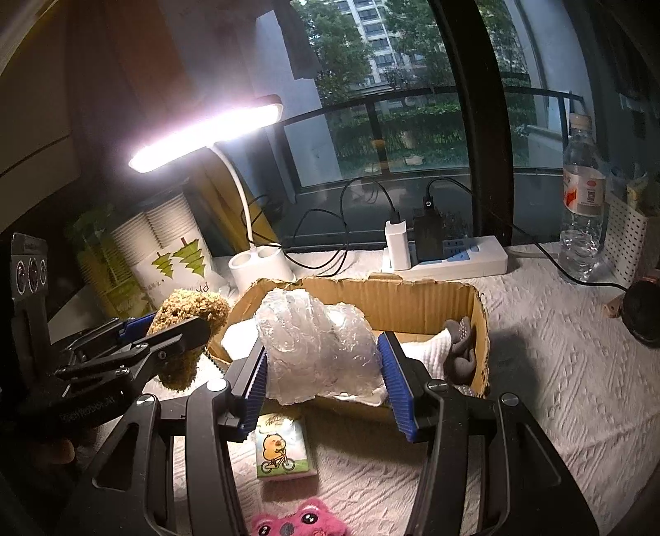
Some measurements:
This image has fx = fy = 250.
Report the point-to-point distance between the point at (x=281, y=483) and the cardboard box seen at (x=412, y=296). Write "absent" for anything that's not in the picture.
=> 21.9 cm
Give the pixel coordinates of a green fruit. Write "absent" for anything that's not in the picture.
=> absent
Do you think the point at (x=477, y=372) or the power strip is closer to the camera? Write "absent" for anything that's not in the picture.
=> the point at (x=477, y=372)
Depth estimate for the point at (x=224, y=269), please.
=> 52.6 cm
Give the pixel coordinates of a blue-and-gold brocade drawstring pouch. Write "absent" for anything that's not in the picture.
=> absent
